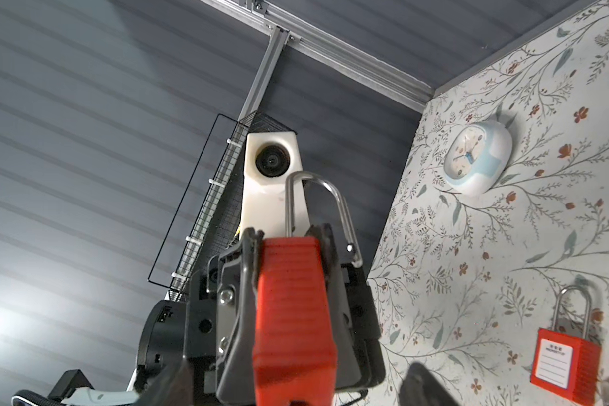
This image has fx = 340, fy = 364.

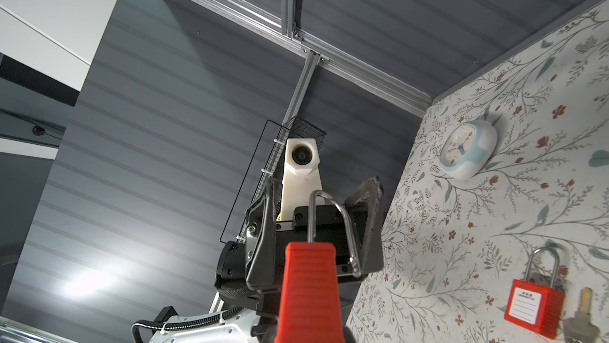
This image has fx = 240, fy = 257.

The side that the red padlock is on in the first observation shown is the right.
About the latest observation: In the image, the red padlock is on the right.
